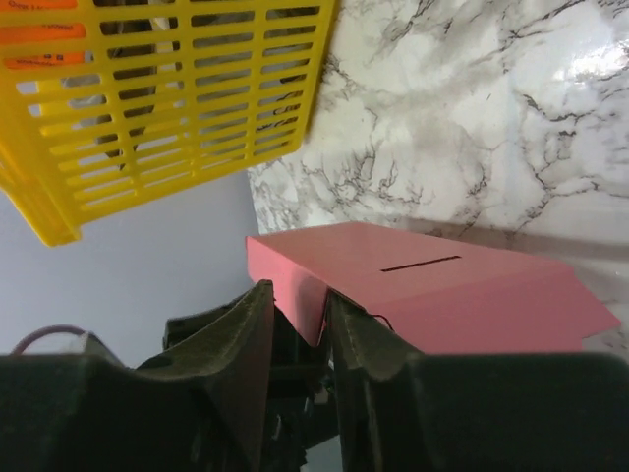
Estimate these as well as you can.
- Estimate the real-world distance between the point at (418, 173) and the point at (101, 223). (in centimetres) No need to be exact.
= 53
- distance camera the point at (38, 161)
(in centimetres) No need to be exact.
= 24
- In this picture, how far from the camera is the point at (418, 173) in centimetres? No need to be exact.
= 25
